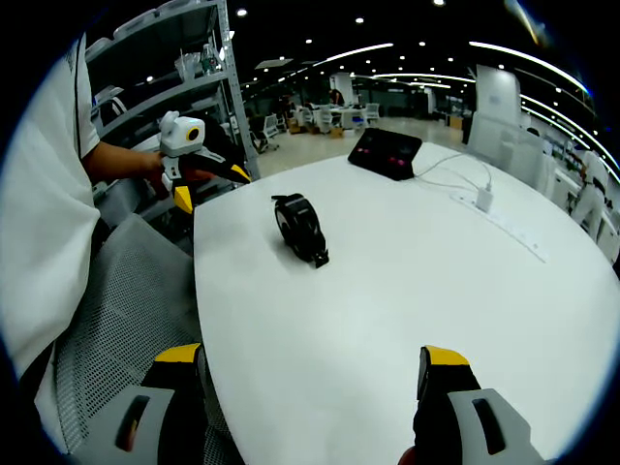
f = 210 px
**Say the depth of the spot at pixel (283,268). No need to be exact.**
0.29 m

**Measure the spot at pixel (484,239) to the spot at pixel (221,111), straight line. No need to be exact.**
1.76 m

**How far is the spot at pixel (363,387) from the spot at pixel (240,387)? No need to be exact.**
0.13 m

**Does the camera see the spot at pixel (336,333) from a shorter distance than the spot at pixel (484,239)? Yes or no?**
yes

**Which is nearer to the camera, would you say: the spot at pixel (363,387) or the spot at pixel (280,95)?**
the spot at pixel (363,387)

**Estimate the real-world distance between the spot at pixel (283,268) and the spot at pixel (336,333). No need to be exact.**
0.13 m

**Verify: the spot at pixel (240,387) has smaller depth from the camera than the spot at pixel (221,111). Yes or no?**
yes

